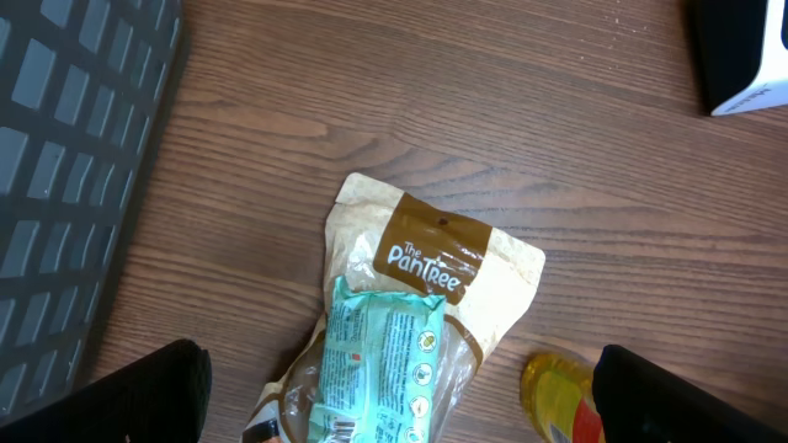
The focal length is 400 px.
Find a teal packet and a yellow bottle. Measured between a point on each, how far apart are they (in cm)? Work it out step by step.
Teal packet: at (378, 373), depth ≈ 24.1 cm
Yellow bottle: at (557, 398), depth ≈ 25.3 cm
Gap in the image plane ≈ 11.5 cm
Depth gap = 25.3 − 24.1 = 1.2 cm
Straight-line distance = √(gap in the image plane² + depth gap²) = √(11.5² + 1.2²) = 11.6 cm
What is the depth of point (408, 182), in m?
0.309
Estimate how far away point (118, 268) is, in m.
0.285
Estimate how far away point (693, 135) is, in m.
0.326
